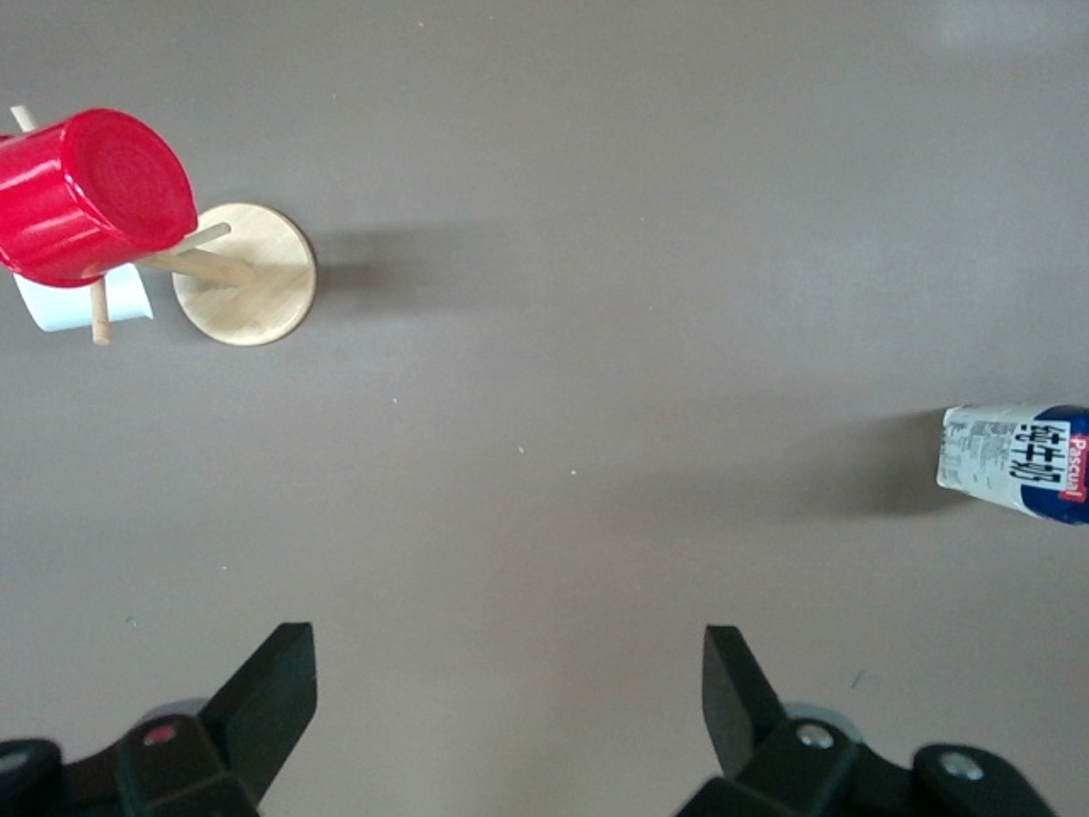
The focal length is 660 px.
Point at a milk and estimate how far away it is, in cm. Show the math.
Location: (1016, 462)
Edges: (1012, 405), (1012, 508)
Apparent span = 508 - 405 = 103 px
Actual span: about 8.4 cm
Depth = focal length * actual span / apparent span = 660 * 8.4 / 103 = 53.8 cm
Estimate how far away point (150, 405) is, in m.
0.608
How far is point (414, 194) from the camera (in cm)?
58.8
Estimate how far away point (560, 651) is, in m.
0.632
